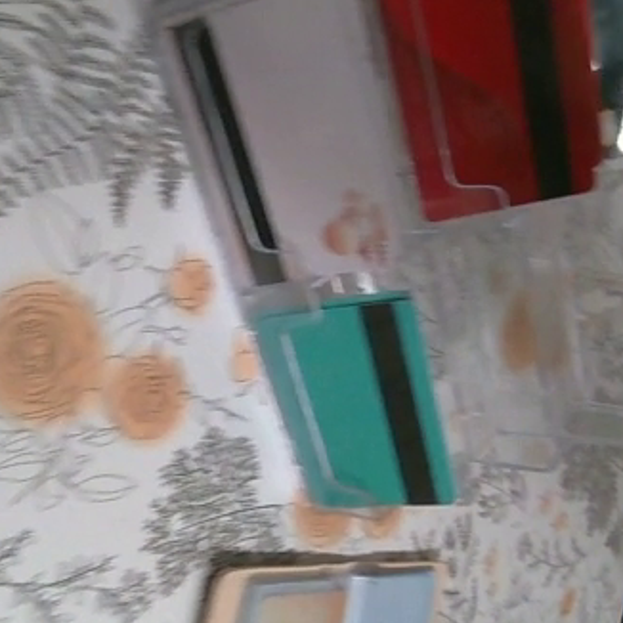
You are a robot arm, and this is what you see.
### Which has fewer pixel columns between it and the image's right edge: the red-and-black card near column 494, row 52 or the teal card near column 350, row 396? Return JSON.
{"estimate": "the red-and-black card"}

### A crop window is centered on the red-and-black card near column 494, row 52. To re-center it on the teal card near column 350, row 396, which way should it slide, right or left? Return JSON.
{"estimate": "left"}

